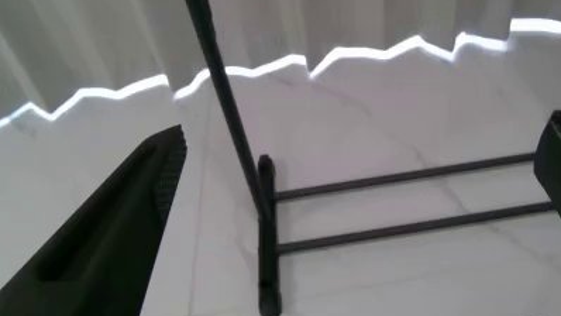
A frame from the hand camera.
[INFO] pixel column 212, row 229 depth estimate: 100.2 centimeters
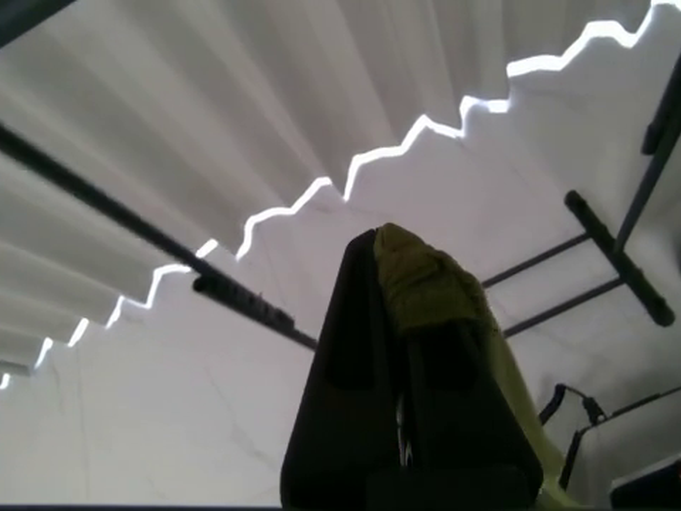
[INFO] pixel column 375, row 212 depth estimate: 144.7 centimeters
